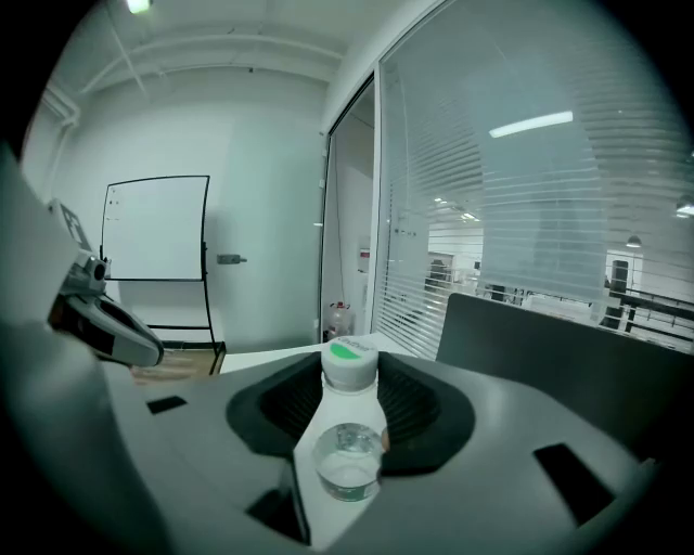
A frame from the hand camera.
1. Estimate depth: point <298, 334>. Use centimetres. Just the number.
154.1
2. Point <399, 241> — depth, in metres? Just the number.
0.648
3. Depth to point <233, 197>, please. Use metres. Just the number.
1.131
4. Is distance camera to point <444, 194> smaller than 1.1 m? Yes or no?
yes
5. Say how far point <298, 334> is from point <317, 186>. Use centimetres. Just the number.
147.7
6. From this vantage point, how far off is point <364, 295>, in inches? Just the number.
74.4
